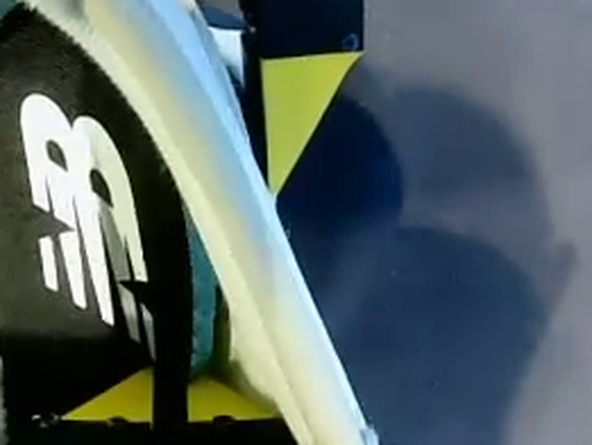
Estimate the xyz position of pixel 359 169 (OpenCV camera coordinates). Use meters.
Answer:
(0.018, -0.015, 0.136)

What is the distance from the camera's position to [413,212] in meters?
0.138

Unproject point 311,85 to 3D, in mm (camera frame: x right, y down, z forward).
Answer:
(4, -26, 90)

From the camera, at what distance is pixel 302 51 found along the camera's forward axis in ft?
0.277

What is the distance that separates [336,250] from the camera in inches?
5.37

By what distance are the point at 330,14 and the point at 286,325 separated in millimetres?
54

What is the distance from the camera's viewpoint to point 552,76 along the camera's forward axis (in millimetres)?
141

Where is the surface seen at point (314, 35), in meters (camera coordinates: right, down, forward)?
(0.004, -0.034, 0.083)

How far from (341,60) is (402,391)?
10.1 cm

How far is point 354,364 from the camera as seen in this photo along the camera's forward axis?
13.9 centimetres

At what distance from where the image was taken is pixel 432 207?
0.454 feet

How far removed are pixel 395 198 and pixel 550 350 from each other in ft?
0.259

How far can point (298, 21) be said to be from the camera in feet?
0.266

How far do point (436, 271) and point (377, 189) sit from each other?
0.030 m

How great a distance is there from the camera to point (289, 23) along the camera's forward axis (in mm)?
81

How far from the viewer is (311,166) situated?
13.5 cm

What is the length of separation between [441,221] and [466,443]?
0.247 feet

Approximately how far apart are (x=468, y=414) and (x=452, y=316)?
0.035 metres
